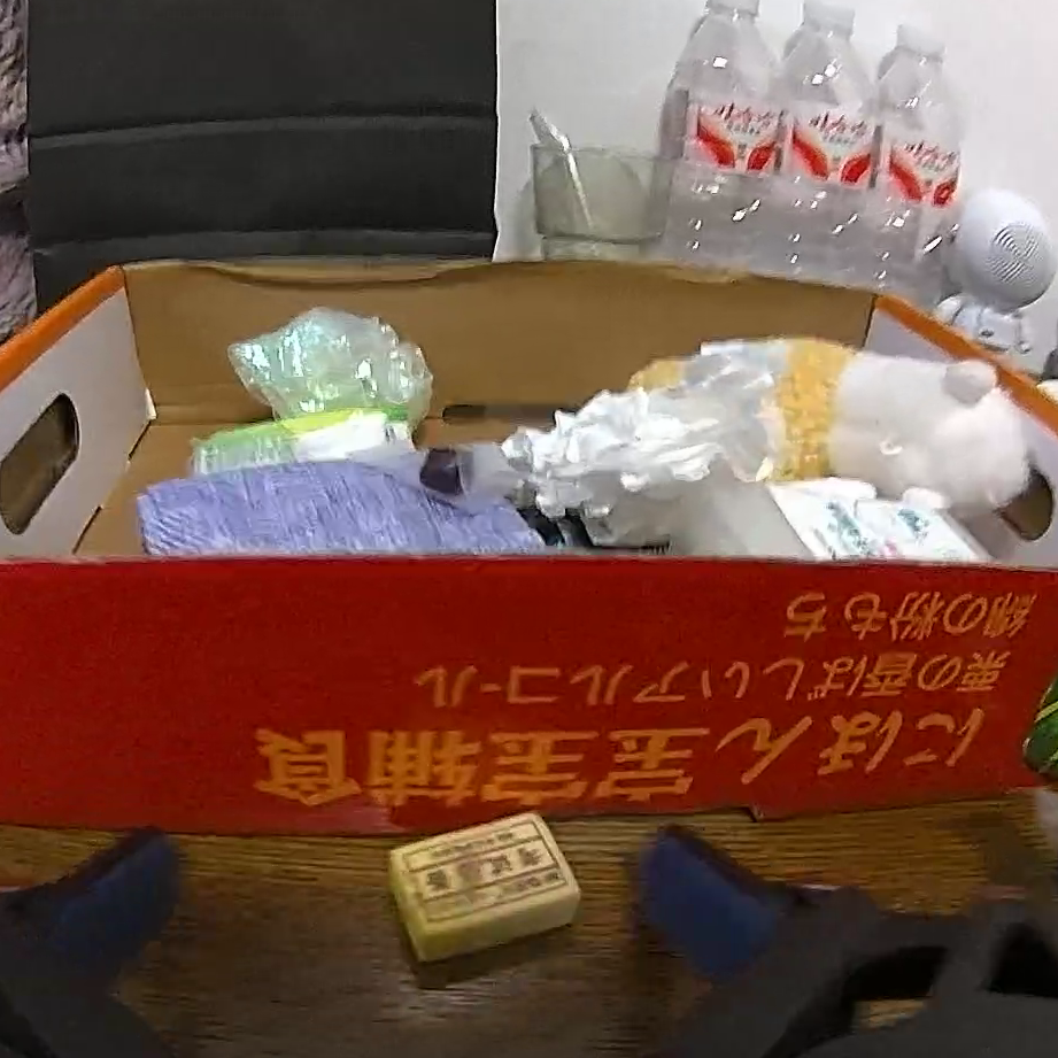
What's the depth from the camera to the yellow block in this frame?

6 inches

